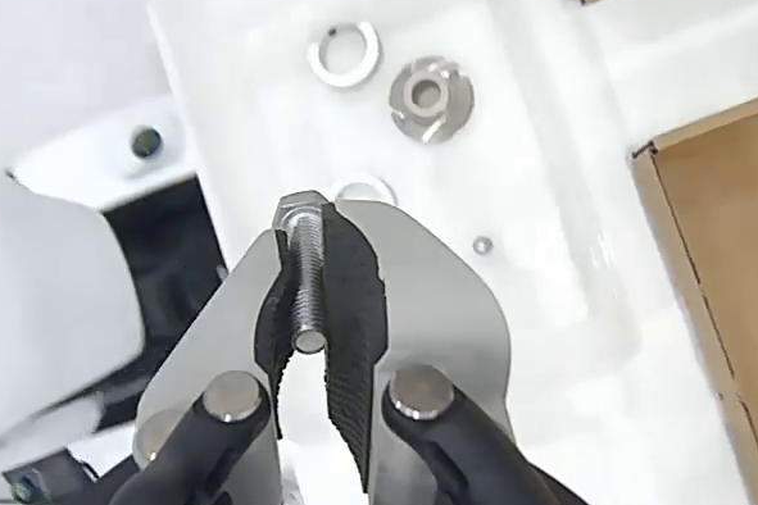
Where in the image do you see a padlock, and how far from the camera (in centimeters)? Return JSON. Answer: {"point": null, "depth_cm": null}
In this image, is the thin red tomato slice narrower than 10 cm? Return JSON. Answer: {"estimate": null}
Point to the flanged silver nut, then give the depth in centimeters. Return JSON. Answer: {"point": [432, 92], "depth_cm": 39.8}
